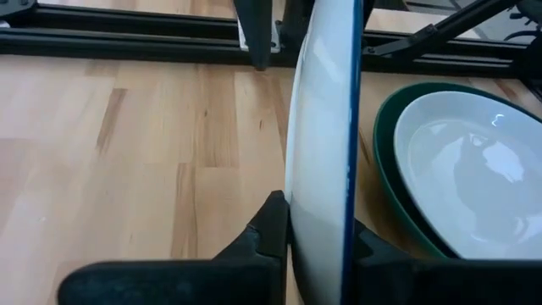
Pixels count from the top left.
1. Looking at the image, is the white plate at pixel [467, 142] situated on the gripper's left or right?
From what I can see, right.
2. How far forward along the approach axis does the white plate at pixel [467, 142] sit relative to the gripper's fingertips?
The white plate at pixel [467, 142] is 193 mm ahead.
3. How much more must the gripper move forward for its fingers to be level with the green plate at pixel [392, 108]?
About 186 mm along the axis.
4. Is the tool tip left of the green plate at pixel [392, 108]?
yes
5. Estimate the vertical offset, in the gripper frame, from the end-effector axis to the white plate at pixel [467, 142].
The TCP, moving up or down in the gripper's own frame to center on the white plate at pixel [467, 142], needs to go 35 mm down.
